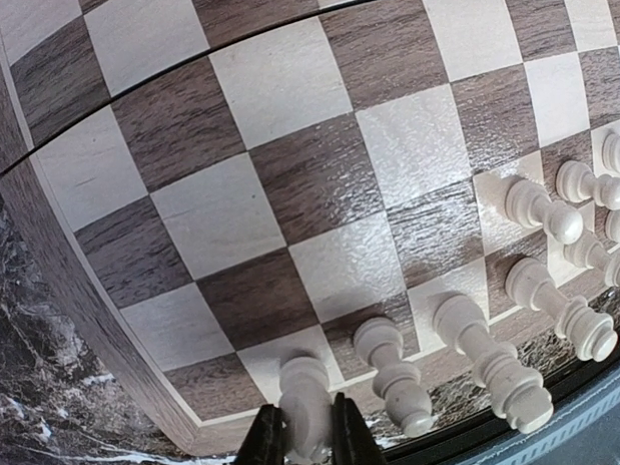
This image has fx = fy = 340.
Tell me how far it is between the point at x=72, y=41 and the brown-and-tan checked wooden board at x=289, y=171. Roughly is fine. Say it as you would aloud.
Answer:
Eight centimetres.
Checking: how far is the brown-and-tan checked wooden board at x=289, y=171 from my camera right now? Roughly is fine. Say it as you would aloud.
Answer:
Nine centimetres.
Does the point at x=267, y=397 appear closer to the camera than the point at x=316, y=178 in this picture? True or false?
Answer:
False.
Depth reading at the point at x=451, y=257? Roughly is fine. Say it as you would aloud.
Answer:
Eleven centimetres.
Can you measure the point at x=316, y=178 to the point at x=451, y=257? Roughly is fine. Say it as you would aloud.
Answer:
Five centimetres.
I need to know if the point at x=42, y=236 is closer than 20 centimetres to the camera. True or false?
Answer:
True.
